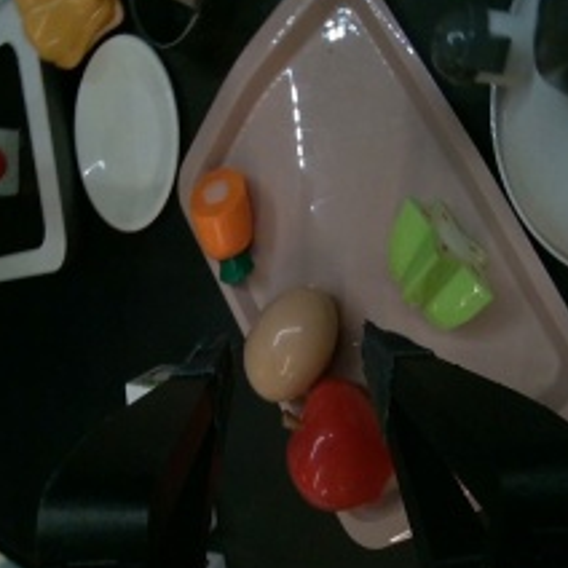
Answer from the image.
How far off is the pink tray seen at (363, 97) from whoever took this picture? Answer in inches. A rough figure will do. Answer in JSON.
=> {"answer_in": 9}
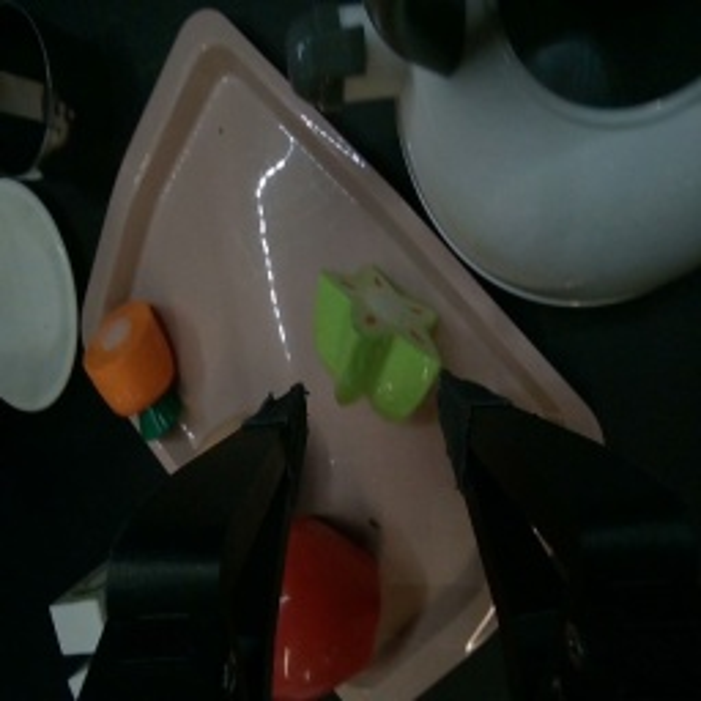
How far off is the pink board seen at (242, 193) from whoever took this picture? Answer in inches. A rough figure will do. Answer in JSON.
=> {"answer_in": 8}
